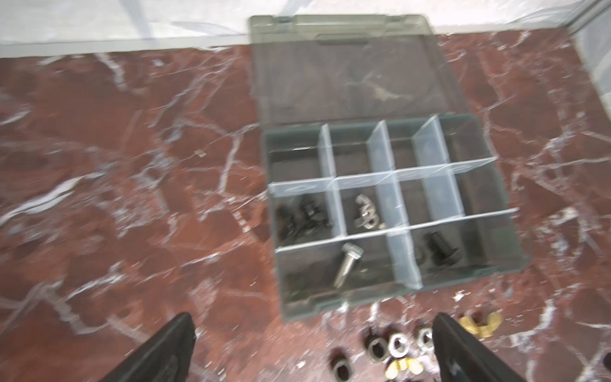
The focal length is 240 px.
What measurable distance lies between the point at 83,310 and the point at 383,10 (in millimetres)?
565

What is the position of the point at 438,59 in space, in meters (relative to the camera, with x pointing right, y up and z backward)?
(0.230, 0.211, -0.396)

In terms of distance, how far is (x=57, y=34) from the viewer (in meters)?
0.34

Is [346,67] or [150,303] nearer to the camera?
[150,303]

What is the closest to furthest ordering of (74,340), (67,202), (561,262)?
(74,340) → (67,202) → (561,262)

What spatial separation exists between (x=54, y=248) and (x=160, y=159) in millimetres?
141

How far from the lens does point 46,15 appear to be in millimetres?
325

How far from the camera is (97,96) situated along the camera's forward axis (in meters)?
0.32

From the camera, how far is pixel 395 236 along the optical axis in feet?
0.94

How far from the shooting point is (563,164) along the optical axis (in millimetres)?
372

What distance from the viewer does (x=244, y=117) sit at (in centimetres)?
33.6

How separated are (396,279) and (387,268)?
0.02 metres

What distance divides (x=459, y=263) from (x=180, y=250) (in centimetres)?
36.0

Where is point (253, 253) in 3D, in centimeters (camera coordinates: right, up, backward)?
(-6.3, -7.2, -29.3)

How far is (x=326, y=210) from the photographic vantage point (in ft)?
1.01

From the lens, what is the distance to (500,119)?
1.248ft

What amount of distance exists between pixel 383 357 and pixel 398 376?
3.6 cm

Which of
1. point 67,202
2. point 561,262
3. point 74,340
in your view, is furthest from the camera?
point 561,262

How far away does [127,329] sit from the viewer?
0.26 m

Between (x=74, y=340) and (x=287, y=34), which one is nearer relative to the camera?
(x=74, y=340)

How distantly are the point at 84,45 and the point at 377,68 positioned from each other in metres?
0.42

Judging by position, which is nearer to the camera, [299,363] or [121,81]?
[299,363]

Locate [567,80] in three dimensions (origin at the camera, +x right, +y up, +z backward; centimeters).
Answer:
(48.9, 19.2, -41.8)
